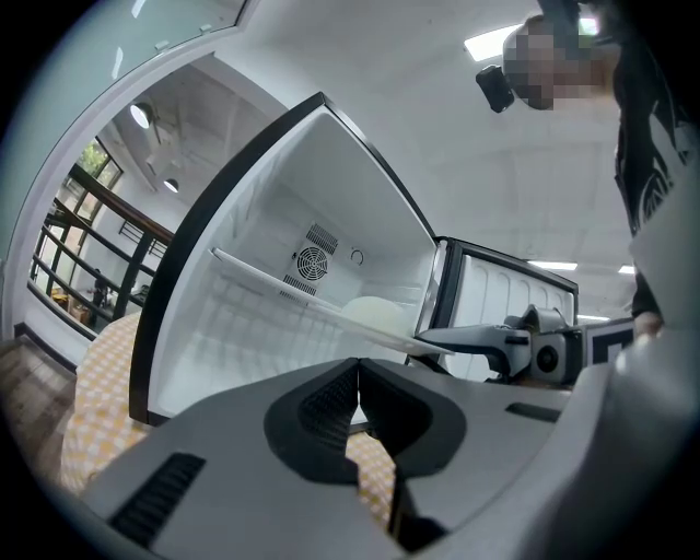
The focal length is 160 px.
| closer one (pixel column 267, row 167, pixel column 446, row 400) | pixel column 446, row 400 |
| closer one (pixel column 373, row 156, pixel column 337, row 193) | pixel column 373, row 156 |
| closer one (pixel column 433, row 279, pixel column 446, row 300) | pixel column 446, row 300 |
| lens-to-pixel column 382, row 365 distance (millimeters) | 94 |
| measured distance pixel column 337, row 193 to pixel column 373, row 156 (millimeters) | 113 |
